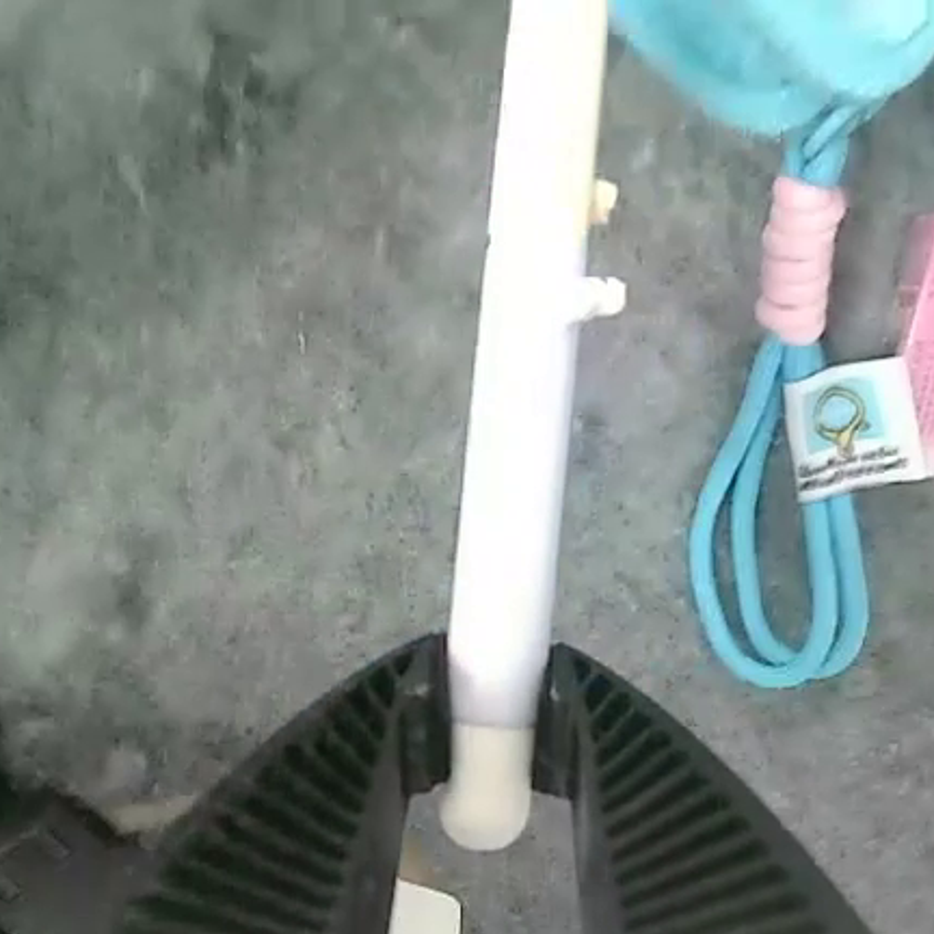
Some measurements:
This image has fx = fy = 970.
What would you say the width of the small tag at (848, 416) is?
29 mm
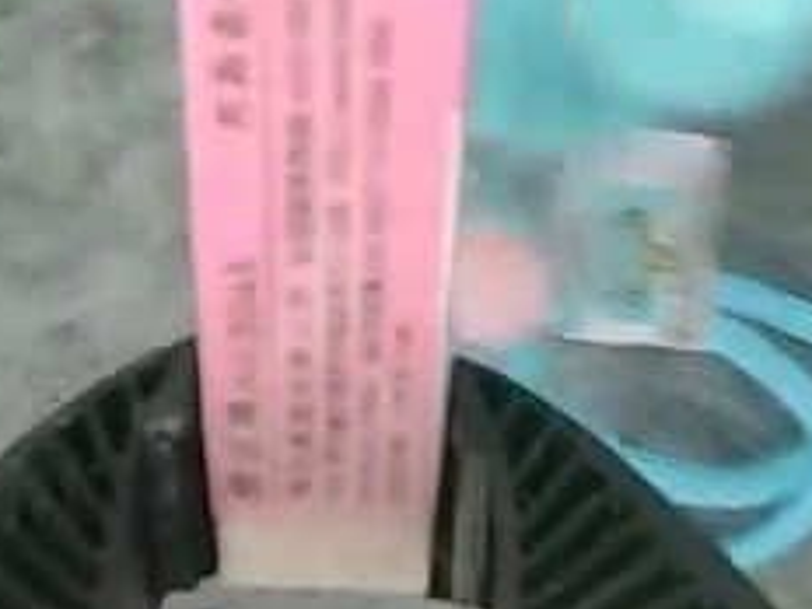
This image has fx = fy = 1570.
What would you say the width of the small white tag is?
23 mm
